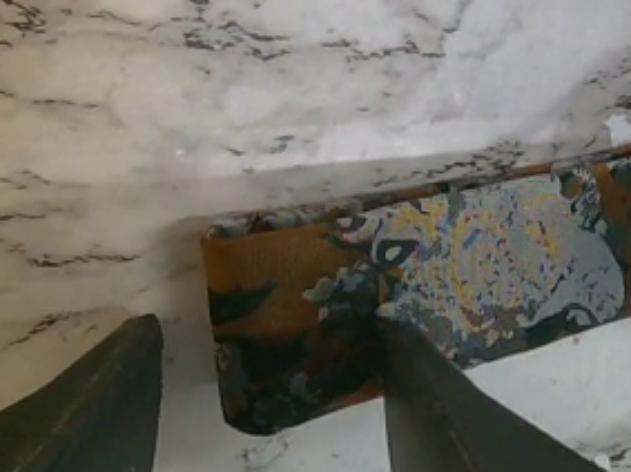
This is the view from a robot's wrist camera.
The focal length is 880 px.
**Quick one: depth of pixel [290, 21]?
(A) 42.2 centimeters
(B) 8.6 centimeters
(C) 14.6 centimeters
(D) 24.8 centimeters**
(C)

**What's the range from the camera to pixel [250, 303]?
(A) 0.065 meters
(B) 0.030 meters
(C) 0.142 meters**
(C)

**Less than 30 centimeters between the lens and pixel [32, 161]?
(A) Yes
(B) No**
(A)

